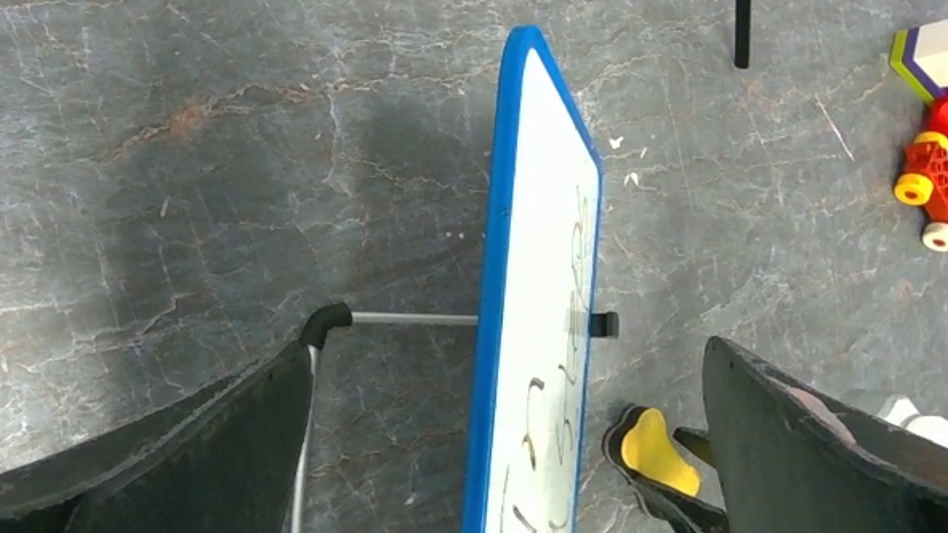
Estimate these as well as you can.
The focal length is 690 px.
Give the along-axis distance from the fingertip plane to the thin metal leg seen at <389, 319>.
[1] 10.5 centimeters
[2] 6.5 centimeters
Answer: [1] 10.5 centimeters
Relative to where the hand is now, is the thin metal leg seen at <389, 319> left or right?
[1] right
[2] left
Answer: [2] left
